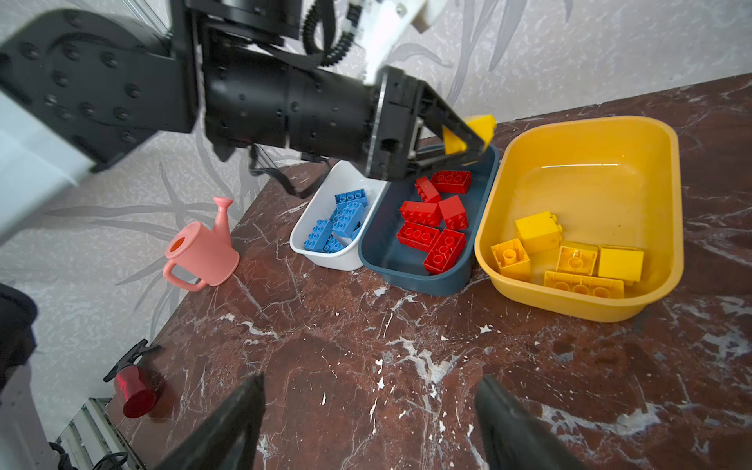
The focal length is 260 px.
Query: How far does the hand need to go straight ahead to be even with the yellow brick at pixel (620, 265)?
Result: I'd say 17.0 centimeters.
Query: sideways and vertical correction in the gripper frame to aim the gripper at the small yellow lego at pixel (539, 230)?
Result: The gripper should go 20.6 centimeters right and 4.9 centimeters down.
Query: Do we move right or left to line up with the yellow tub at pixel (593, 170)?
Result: From what I can see, right.
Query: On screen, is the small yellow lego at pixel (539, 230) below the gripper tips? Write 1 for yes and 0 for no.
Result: 0.
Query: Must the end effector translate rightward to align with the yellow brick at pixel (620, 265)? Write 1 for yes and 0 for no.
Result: 1
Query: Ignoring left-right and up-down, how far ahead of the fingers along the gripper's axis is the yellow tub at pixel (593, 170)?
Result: 30.5 centimeters.
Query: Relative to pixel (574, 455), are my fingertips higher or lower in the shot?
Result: The fingertips are higher in the shot.
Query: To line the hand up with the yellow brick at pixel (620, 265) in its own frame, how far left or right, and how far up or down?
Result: To line the gripper up with the yellow brick at pixel (620, 265) in its own frame, it should move 25.9 centimeters right and 5.8 centimeters down.
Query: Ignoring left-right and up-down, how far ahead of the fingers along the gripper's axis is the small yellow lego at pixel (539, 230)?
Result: Still 22.8 centimeters.
